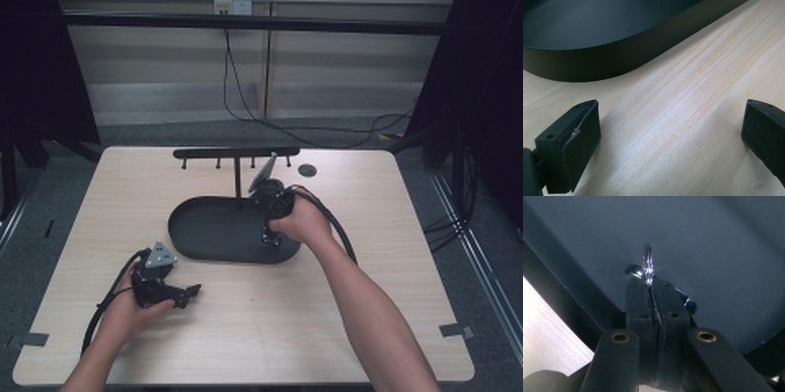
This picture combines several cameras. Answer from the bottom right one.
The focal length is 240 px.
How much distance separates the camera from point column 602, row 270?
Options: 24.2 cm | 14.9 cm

14.9 cm

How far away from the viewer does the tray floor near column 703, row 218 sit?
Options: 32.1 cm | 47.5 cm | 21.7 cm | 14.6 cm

14.6 cm

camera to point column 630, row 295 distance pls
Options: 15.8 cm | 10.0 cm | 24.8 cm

10.0 cm

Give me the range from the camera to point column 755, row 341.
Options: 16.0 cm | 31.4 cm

16.0 cm

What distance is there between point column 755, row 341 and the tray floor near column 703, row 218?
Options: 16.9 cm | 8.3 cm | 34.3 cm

8.3 cm

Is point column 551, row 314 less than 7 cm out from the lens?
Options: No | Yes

No

